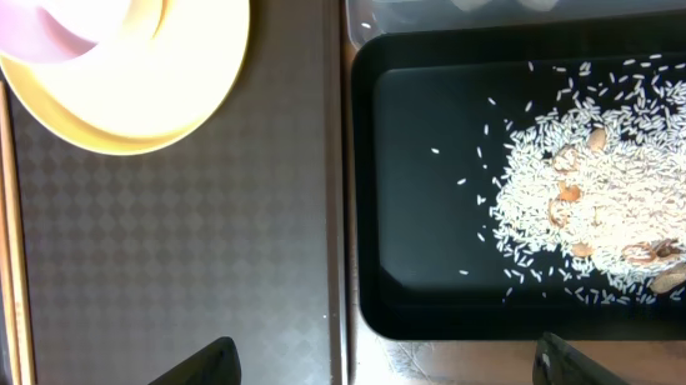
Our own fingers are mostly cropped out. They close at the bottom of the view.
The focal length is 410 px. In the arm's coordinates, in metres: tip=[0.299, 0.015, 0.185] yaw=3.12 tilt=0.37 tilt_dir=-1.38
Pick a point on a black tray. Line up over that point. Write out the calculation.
Black tray: at (427, 75)
Spot straight below the gripper: (402, 254)
Gap right in the picture ≈ 0.015 m
Gap up in the picture ≈ 0.123 m
Picture right, in the arm's axes = (cos(yaw), sin(yaw)) = (cos(3.12), sin(3.12)) = (-1.000, 0.022)
Picture up, in the arm's axes = (-sin(yaw), cos(yaw)) = (-0.022, -1.000)
Move = gap right * picture right + gap up * picture up = 0.015 * (-1.000, 0.022) + 0.123 * (-0.022, -1.000) = (-0.018, -0.123) m
Target = tip + move = (0.299, 0.015) + (-0.018, -0.123) = (0.281, -0.108) m
Distance to move = sqrt((-0.018)^2 + (-0.123)^2) = 0.124 m
Lined up to begin with (within 0.02 m)? 0.124 >= 0.02, so no
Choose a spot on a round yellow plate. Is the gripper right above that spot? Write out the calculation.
Round yellow plate: at (123, 101)
Spot straight below the gripper: (402, 254)
Gap right in the picture ≈ -0.204 m
Gap up in the picture ≈ 0.109 m
Picture right, in the arm's axes = (cos(yaw), sin(yaw)) = (cos(3.12), sin(3.12)) = (-1.000, 0.022)
Picture up, in the arm's axes = (-sin(yaw), cos(yaw)) = (-0.022, -1.000)
Move = gap right * picture right + gap up * picture up = -0.204 * (-1.000, 0.022) + 0.109 * (-0.022, -1.000) = (0.202, -0.113) m
Target = tip + move = (0.299, 0.015) + (0.202, -0.113) = (0.501, -0.098) m
Distance to move = sqrt(0.202^2 + (-0.113)^2) = 0.231 m
Lined up (within 0.02 m)? 0.231 >= 0.02, so no
